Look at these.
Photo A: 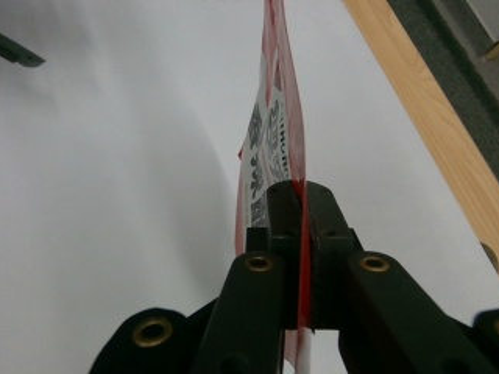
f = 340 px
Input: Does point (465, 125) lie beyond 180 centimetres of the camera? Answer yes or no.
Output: No
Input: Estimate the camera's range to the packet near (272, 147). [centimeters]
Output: Approx. 13.2 centimetres
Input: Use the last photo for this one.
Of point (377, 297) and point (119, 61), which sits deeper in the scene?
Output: Point (119, 61)
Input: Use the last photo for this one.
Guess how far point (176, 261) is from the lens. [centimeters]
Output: Approx. 31.6 centimetres
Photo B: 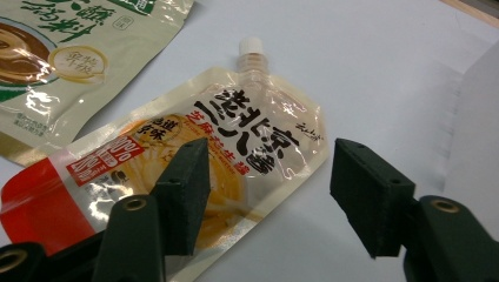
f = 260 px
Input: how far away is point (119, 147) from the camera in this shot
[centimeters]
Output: Approx. 12.9 centimetres
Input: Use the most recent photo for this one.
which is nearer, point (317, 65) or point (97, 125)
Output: Point (97, 125)
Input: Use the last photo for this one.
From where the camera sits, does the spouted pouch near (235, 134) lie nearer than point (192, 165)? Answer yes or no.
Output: No
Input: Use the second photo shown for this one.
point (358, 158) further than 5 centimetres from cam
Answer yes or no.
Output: Yes
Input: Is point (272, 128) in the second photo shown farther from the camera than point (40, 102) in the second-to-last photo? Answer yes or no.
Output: No
